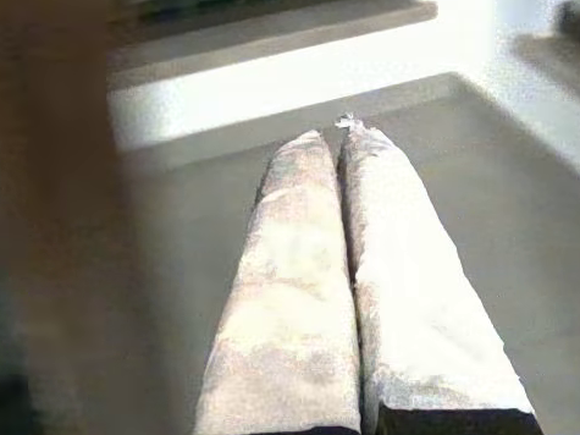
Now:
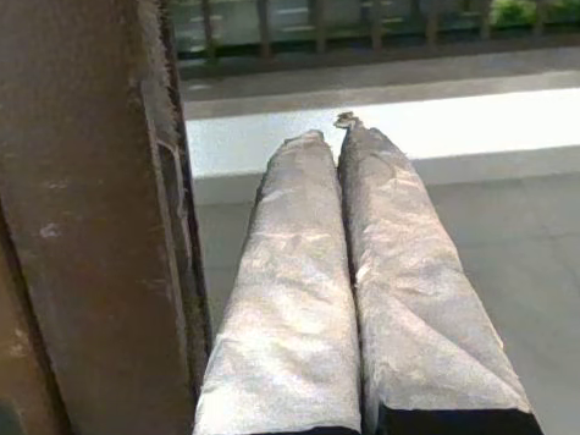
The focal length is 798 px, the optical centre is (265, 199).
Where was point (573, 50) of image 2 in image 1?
[282, 19]
